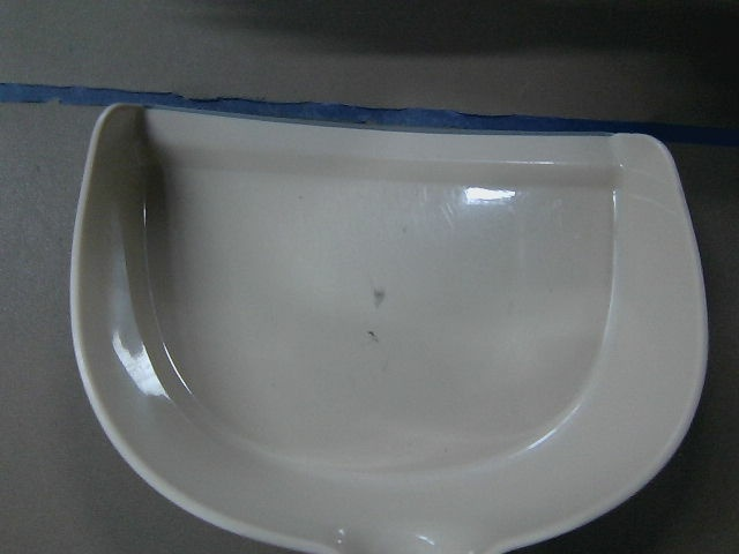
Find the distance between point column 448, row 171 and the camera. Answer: 25.4 cm
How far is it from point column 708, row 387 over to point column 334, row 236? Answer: 17.9 cm
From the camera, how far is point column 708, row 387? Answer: 23.7 cm
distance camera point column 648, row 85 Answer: 27.7 cm
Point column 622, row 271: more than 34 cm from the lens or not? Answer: no
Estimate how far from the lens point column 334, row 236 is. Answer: 24.0 cm
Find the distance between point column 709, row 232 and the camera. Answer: 25.7 cm
